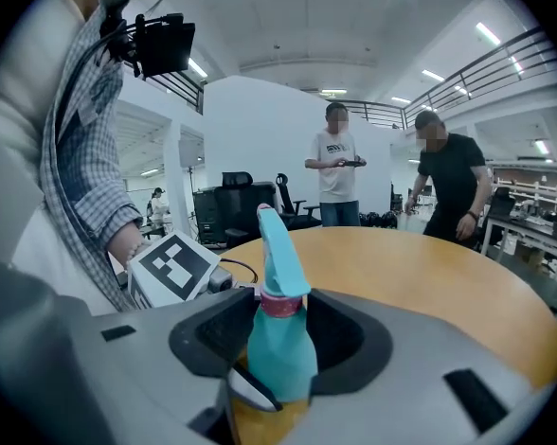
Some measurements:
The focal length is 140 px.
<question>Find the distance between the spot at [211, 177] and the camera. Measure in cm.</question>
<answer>272.5 centimetres</answer>
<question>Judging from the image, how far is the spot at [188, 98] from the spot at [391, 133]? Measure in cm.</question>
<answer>536.5 centimetres</answer>
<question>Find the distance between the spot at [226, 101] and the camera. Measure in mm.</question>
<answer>2265 millimetres</answer>
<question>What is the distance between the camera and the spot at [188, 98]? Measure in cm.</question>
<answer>216.5 centimetres</answer>
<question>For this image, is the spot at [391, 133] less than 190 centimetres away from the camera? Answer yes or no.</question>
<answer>no</answer>
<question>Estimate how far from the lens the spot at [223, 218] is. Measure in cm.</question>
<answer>141.6 centimetres</answer>
